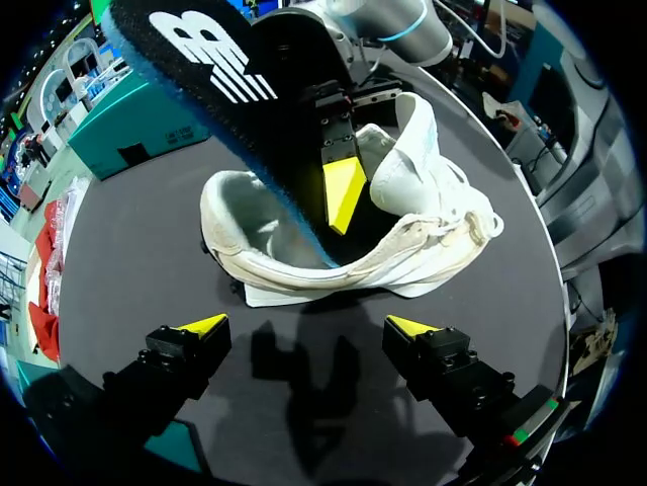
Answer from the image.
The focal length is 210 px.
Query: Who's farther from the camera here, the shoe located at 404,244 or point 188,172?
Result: point 188,172
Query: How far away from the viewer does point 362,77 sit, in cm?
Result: ~40cm
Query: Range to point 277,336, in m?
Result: ~0.18m
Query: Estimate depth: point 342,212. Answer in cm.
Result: ~11cm
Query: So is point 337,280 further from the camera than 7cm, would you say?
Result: yes
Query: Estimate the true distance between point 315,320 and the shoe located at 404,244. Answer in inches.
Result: ~4in
